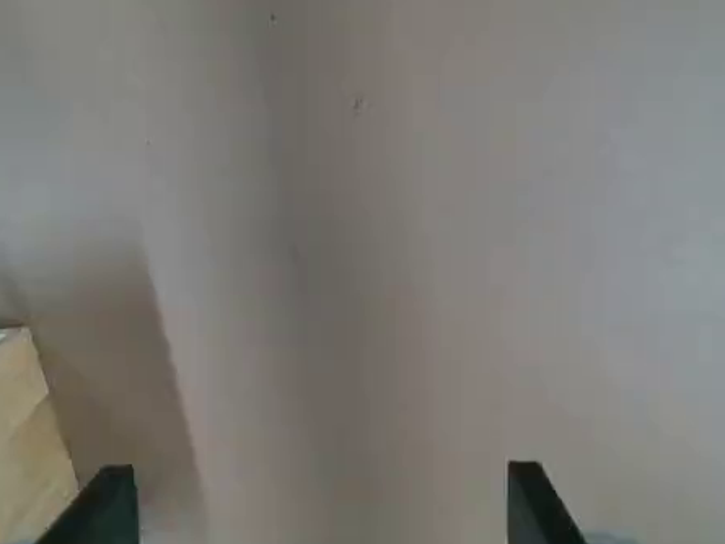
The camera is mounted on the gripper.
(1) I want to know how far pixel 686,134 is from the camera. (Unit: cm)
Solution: about 54 centimeters
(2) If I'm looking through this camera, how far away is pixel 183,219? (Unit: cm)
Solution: about 59 centimeters
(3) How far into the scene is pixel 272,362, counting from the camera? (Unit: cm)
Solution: about 63 centimeters
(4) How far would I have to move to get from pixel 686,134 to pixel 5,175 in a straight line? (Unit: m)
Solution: about 0.62 meters
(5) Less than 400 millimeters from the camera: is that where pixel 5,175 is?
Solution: no
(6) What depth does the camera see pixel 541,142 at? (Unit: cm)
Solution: about 55 centimeters
